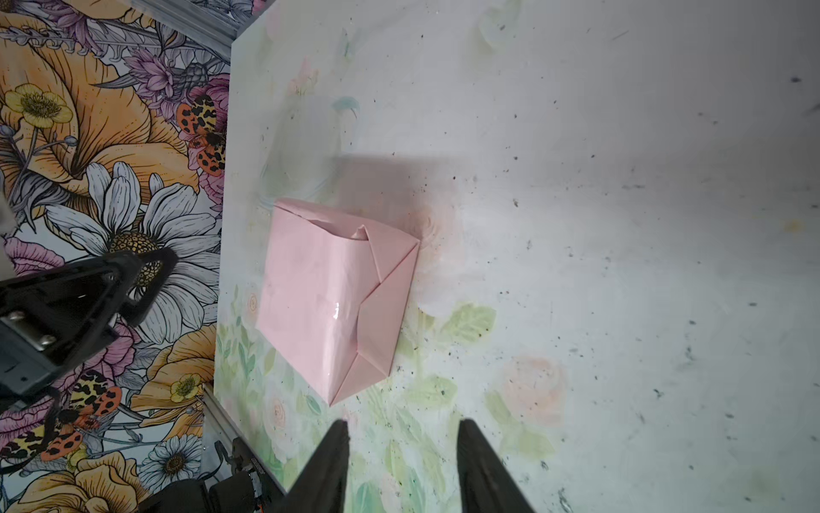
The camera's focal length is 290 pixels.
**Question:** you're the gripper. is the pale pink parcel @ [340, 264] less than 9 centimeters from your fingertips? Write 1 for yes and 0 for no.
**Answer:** 0

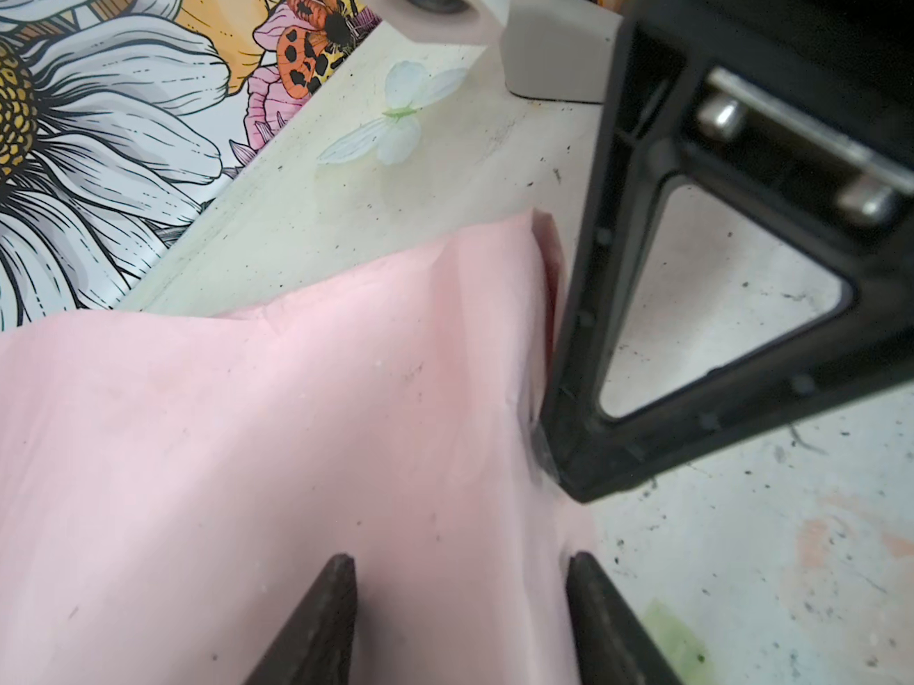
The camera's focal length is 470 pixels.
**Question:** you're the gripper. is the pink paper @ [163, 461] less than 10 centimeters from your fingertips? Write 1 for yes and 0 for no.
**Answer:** 1

